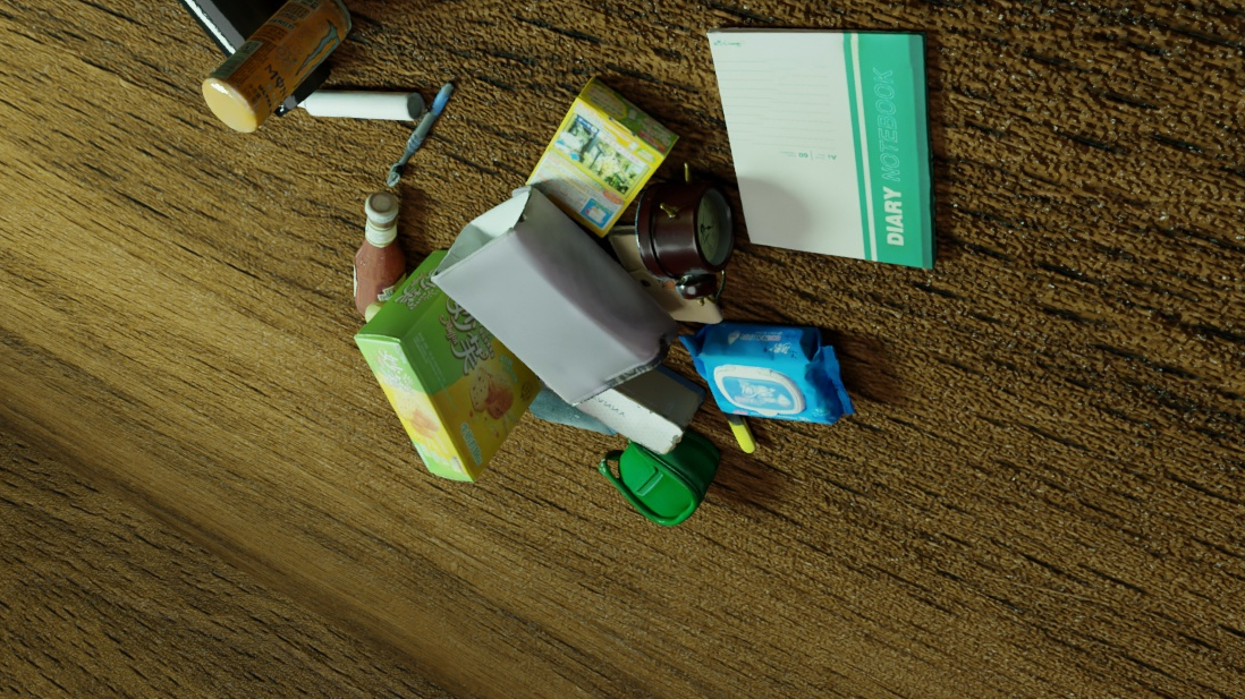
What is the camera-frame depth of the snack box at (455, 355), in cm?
114.2
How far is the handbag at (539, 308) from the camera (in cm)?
97.8
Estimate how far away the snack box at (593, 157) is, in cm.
89.0
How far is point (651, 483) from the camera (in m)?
1.167
